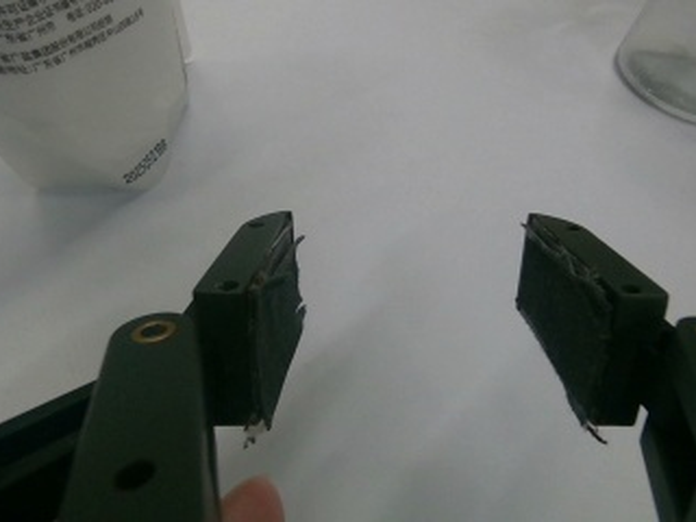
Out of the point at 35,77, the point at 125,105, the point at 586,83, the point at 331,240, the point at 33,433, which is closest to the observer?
the point at 33,433

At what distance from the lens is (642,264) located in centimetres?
18.0

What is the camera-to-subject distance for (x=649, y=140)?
0.740ft

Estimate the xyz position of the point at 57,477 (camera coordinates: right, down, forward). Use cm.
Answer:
(-3.8, 2.9, 6.4)

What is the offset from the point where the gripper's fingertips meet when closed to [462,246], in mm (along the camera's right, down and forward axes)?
(31, -1, 65)

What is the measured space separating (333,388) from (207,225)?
70 millimetres

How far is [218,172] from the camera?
176 millimetres

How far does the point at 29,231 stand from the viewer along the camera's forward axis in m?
0.153

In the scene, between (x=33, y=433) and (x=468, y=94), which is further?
(x=468, y=94)

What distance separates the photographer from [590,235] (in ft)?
0.301

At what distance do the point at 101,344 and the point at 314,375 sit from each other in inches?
2.36

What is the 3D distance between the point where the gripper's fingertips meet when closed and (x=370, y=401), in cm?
5.4

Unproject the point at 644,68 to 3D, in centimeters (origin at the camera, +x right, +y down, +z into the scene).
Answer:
(15.7, -10.2, 23.8)

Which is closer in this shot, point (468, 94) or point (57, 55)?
point (57, 55)

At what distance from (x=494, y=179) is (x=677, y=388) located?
0.142 m

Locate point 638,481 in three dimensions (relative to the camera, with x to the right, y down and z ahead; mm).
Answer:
(85, 65, 132)

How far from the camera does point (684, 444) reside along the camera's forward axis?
0.210 ft

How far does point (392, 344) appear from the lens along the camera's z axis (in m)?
0.147

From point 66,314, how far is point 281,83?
5.02 inches

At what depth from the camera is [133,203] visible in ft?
0.539

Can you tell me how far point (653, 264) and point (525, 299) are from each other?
0.110 meters

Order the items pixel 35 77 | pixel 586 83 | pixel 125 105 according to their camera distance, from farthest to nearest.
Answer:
1. pixel 586 83
2. pixel 125 105
3. pixel 35 77

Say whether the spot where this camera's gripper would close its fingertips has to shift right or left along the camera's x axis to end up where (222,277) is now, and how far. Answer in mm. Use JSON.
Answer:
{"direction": "left", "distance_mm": 32}

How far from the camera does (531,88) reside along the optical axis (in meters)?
0.236

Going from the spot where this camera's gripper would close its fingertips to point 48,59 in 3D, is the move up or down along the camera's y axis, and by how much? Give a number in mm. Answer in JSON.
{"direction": "up", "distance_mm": 45}

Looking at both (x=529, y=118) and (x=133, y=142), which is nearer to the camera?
(x=133, y=142)

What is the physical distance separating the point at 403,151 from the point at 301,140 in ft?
0.139
